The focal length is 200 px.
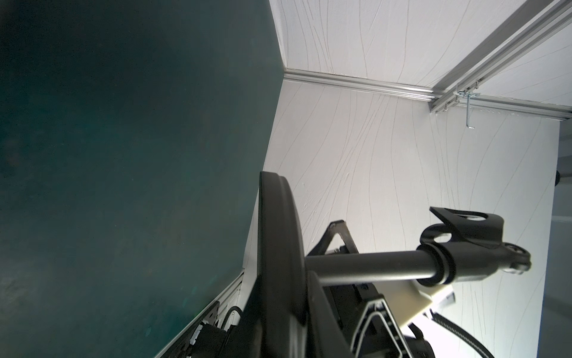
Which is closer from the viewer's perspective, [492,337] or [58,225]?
[58,225]

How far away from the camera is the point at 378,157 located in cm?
73.1

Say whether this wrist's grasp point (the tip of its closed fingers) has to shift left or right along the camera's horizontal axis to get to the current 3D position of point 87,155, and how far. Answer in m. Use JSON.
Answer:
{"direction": "left", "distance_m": 0.170}

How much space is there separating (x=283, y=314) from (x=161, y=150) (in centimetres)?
25.1

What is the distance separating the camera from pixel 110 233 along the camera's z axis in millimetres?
209

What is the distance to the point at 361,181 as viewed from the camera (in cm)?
72.4

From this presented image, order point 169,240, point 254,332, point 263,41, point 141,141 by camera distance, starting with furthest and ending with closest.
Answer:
1. point 263,41
2. point 169,240
3. point 141,141
4. point 254,332

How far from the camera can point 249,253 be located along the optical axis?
719mm

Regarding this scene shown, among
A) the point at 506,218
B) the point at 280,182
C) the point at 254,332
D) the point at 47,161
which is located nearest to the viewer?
the point at 254,332

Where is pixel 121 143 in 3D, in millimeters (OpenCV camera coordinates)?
(-162, -29, 200)

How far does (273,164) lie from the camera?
75.3 cm

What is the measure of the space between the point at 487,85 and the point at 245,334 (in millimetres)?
917

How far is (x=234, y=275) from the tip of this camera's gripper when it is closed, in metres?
0.634

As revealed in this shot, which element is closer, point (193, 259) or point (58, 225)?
point (58, 225)

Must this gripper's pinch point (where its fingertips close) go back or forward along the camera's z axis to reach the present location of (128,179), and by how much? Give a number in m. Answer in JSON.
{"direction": "forward", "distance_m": 0.120}

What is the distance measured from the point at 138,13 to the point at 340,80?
69.9 centimetres

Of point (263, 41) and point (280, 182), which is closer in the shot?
point (280, 182)

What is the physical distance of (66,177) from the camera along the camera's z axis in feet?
0.531

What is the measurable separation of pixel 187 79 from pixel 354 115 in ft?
2.107

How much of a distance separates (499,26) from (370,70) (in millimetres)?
309

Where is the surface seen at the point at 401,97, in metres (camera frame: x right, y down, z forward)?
(0.445, -0.274, 0.755)

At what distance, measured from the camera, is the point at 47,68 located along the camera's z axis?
13.8cm

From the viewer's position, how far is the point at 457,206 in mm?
674

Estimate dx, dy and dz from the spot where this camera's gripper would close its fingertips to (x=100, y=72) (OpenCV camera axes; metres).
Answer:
(-0.155, -0.132, 0.074)

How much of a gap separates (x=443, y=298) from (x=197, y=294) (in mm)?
430

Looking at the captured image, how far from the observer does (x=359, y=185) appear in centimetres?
72.3

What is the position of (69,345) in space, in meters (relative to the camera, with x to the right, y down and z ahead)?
(-0.205, 0.153, 0.192)
